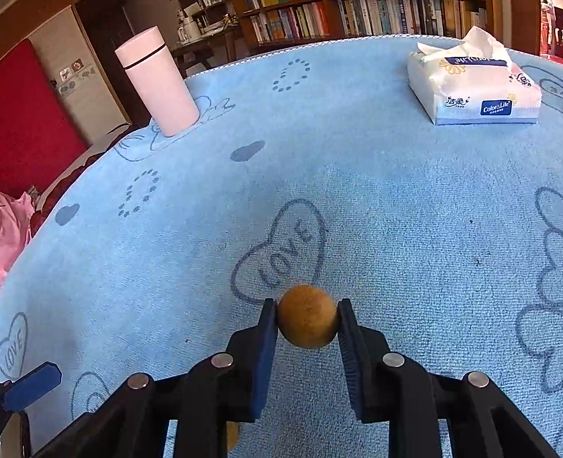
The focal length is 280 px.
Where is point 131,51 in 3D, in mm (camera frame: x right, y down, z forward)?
(-191, -221, 261)

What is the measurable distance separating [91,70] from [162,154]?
352.7 cm

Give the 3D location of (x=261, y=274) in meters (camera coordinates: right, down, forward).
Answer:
(-0.013, 0.029, 0.175)

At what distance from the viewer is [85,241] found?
241mm

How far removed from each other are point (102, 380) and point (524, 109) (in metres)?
0.43

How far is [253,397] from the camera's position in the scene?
0.07 meters

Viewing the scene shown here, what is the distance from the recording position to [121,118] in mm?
2953

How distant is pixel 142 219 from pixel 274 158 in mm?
136

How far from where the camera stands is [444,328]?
11.9 cm

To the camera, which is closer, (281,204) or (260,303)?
(260,303)

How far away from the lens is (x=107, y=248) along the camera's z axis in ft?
0.77

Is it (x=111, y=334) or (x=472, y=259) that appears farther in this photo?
(x=111, y=334)

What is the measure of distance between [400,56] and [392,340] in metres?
0.34

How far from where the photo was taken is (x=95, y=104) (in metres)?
2.58

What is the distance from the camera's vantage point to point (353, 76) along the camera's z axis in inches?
11.94

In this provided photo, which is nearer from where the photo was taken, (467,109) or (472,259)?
(472,259)

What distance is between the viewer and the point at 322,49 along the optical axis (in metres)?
0.35
